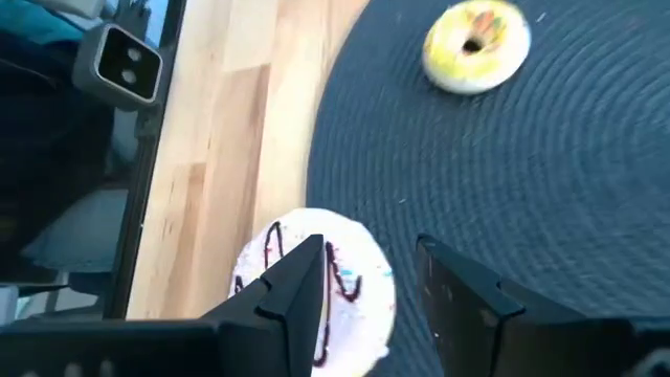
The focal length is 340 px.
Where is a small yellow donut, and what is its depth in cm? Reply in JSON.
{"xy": [477, 38], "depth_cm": 16.0}
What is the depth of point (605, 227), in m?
0.137
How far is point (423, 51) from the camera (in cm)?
17.1
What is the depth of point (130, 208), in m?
0.243
